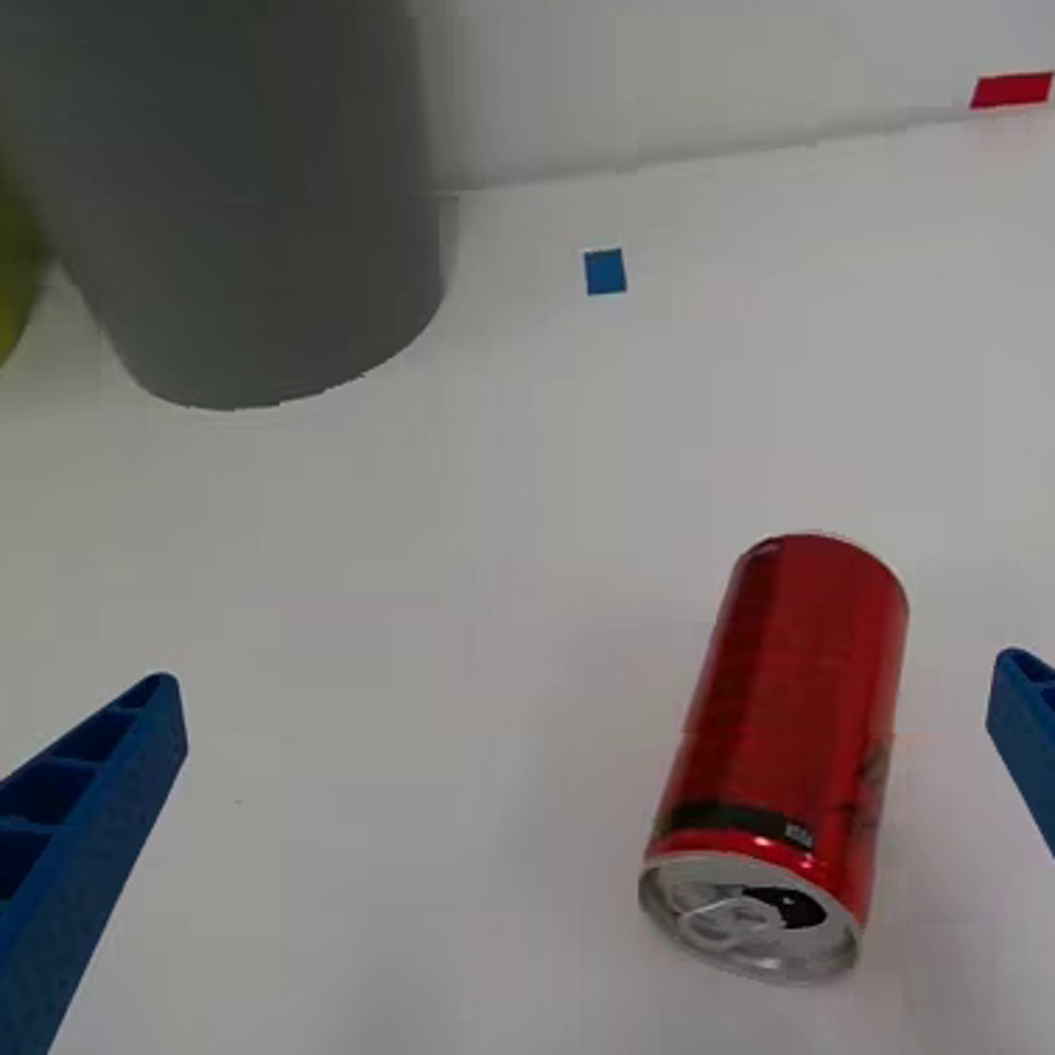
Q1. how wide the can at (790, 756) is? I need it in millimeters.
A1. 50 mm

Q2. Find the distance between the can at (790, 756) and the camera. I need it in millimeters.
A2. 254 mm

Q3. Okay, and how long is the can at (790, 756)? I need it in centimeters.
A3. 11.1 cm

